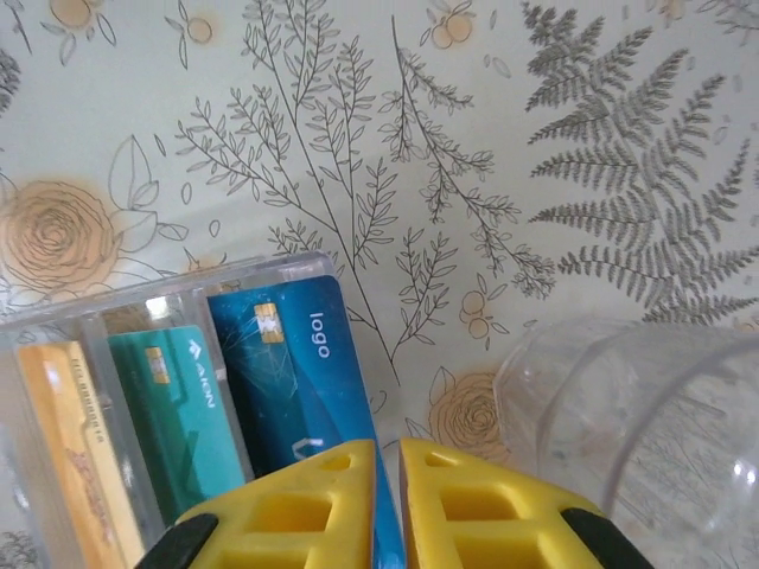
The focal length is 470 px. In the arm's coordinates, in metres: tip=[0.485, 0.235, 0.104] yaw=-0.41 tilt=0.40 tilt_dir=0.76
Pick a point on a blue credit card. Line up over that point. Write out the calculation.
Blue credit card: at (297, 384)
Spot straight below the gripper: (372, 419)
Gap right in the image ≈ -0.018 m
Gap up in the image ≈ 0.006 m
Image right, in the arm's axes = (cos(yaw), sin(yaw)) = (cos(-0.41), sin(-0.41)) = (0.917, -0.399)
Image up, in the arm's axes = (-sin(yaw), cos(yaw)) = (0.399, 0.917)
Move = gap right * image right + gap up * image up = -0.018 * (0.917, -0.399) + 0.006 * (0.399, 0.917) = (-0.014, 0.013) m
New position = tip + move = (0.485, 0.235) + (-0.014, 0.013) = (0.471, 0.248) m
Distance to move = sqrt((-0.014)^2 + 0.013^2) = 0.019 m
Lined up already (within 0.02 m)? 0.019 < 0.02, so yes
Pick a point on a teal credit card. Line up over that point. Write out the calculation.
Teal credit card: at (164, 366)
Spot straight below the gripper: (372, 419)
Gap right in the image ≈ -0.055 m
Gap up in the image ≈ 0.010 m
Image right, in the arm's axes = (cos(yaw), sin(yaw)) = (cos(-0.41), sin(-0.41)) = (0.917, -0.399)
Image up, in the arm's axes = (-sin(yaw), cos(yaw)) = (0.399, 0.917)
Move = gap right * image right + gap up * image up = -0.055 * (0.917, -0.399) + 0.010 * (0.399, 0.917) = (-0.046, 0.031) m
New position = tip + move = (0.485, 0.235) + (-0.046, 0.031) = (0.439, 0.266) m
Distance to move = sqrt((-0.046)^2 + 0.031^2) = 0.055 m
Lined up already (within 0.02 m)? 0.055 >= 0.02, so no
